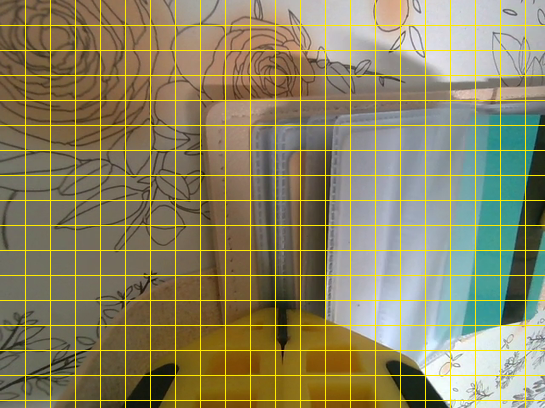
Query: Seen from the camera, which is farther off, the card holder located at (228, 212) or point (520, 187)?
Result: point (520, 187)
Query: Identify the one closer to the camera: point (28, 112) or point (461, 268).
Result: point (28, 112)
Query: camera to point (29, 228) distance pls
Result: approx. 66 millimeters
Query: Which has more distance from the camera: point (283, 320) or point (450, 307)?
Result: point (450, 307)
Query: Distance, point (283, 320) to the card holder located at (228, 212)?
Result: approx. 30 millimeters
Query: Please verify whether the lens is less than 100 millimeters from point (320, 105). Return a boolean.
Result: true
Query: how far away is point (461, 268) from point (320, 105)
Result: approx. 83 millimeters
